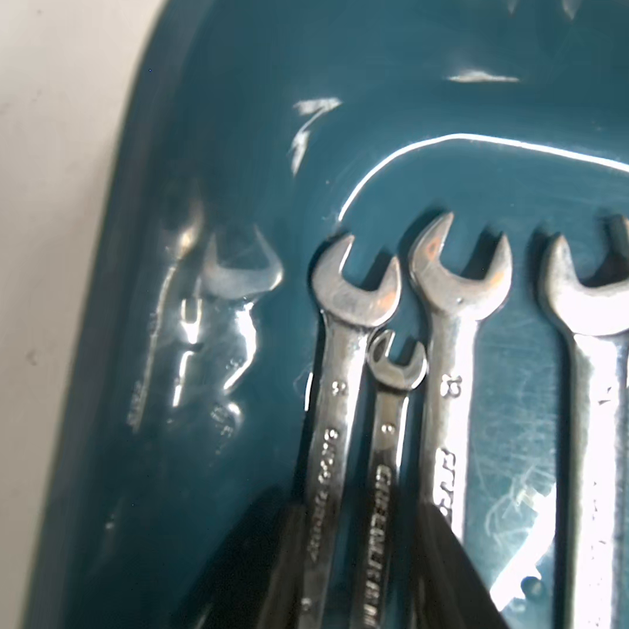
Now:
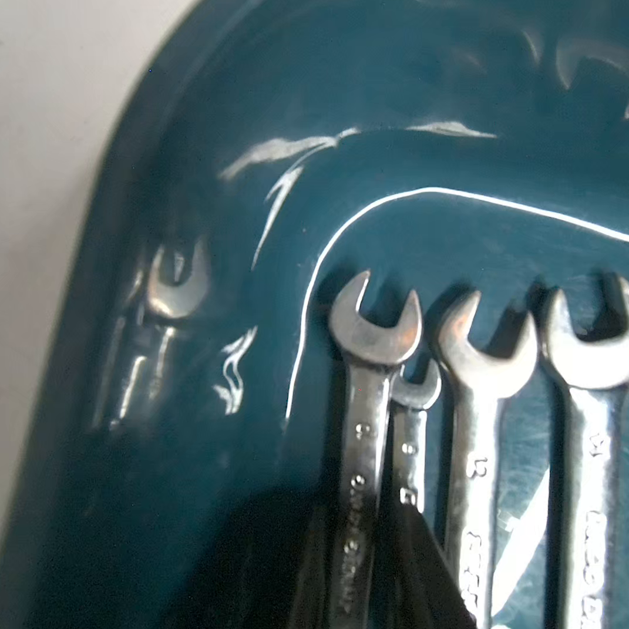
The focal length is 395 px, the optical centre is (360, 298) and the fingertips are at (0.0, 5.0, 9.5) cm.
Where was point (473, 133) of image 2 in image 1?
[491, 78]
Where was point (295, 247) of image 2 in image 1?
[318, 200]
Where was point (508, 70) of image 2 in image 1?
[519, 10]
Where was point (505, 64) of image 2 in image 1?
[515, 4]
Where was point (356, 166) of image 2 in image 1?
[375, 118]
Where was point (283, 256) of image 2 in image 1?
[307, 210]
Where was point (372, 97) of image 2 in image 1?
[380, 46]
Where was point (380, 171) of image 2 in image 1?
[402, 121]
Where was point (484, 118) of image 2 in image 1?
[499, 62]
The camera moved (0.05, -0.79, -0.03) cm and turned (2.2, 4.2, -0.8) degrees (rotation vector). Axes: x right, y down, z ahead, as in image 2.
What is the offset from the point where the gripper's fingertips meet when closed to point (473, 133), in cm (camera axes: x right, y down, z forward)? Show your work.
Same point in image 1: (491, 78)
Lens distortion: small, but non-square pixels can throw off triangulation
Depth ≈ 8.9 cm
Right of the camera ≈ 2.5 cm
Down from the camera ≈ -3.5 cm
From the fingertips = (right, down, depth) - fingertips = (2.5, -3.5, 8.9) - (0.0, 5.0, 9.5) = (2.5, -8.5, -0.6) cm
Would closing now pinch that exact spot? no
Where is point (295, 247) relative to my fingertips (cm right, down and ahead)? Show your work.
Same point in image 1: (318, 200)
Lens distortion: small
Corrected for the turn = (318, 200) rotated by (-2.2, -4.2, 0.8) degrees = (290, 214)
Disparity in y = 214 - 247 = -33 px
Pixels from centre = 214 - 298 = -84 px
Depth = (focal length * move down - pixels from centre * move ahead) / disparity = (395 * (-0.79) - (-84) * (-0.03)) / (-33) = (-312.05 - 2.52) / (-33) = -314.57 / (-33) = 9.5 cm
Right of the camera = (x - centre x) * depth / focal length = (295 - 360) * 9.5 / 395 = -1.6 cm
Down from the camera = (y - centre y) * depth / focal length = (247 - 298) * 9.5 / 395 = -1.2 cm
From the fingertips = (right, down, depth) - fingertips = (-1.6, -1.2, 9.5) - (0.0, 5.0, 9.5) = (-1.6, -6.2, 0.0) cm
Would closing now pinch that exact spot? no
